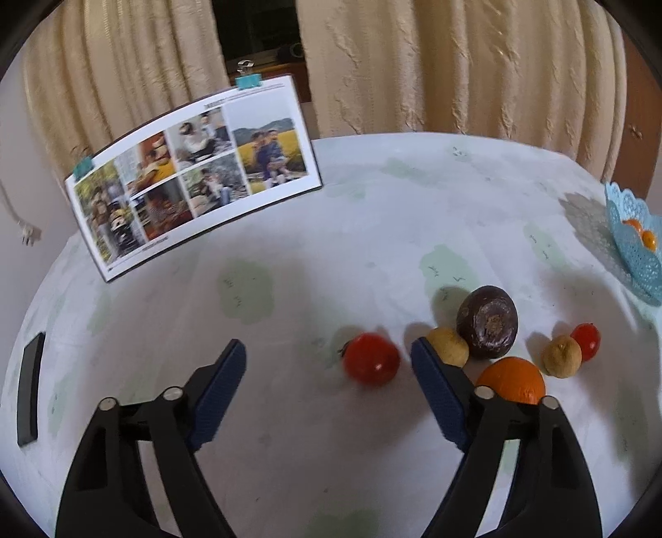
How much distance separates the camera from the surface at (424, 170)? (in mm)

294 millimetres.

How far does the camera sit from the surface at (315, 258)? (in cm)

20.5 centimetres.

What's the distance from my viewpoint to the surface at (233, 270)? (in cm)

20.8 centimetres.

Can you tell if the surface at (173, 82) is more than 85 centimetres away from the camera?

No.

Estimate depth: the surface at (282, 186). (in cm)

27.0 centimetres.

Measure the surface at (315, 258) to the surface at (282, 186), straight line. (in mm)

115 millimetres.

